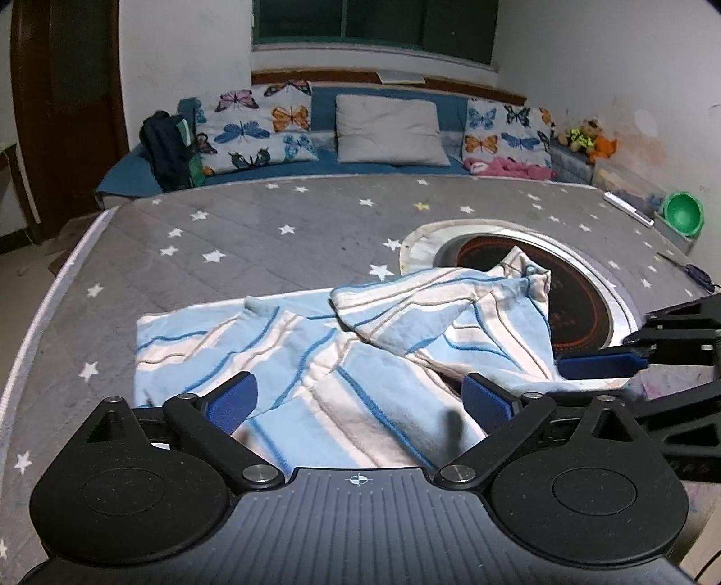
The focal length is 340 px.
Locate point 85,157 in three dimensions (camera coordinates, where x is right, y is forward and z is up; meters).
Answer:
(-1.879, 1.592, 0.962)

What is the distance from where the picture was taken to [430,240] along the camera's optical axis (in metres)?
0.401

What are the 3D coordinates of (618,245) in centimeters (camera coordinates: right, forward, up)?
(46.3, 46.8, 9.3)

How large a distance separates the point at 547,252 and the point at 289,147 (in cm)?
143.5

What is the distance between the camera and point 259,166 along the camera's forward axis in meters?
1.461

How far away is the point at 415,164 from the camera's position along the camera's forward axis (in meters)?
1.656

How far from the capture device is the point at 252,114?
1.433 metres

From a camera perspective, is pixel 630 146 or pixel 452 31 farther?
pixel 452 31

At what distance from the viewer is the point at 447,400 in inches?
8.25

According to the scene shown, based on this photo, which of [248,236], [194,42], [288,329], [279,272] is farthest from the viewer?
[194,42]

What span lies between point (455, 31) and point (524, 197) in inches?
105.94

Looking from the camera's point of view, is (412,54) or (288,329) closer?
(288,329)

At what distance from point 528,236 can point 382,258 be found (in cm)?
24.2

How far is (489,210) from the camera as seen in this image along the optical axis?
49.6 centimetres

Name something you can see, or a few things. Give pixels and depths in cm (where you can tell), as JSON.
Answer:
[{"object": "grey pillow", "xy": [389, 128], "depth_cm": 164.7}, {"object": "green bowl", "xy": [682, 213]}, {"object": "black bag", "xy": [166, 149], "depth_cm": 103.9}, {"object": "grey star-patterned table cover", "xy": [270, 216], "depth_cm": 42.6}, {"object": "round dark heater plate", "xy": [581, 306], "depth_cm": 32.9}]

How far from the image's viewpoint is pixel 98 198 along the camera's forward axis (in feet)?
3.121

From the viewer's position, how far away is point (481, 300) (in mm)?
289

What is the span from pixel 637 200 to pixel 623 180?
167mm
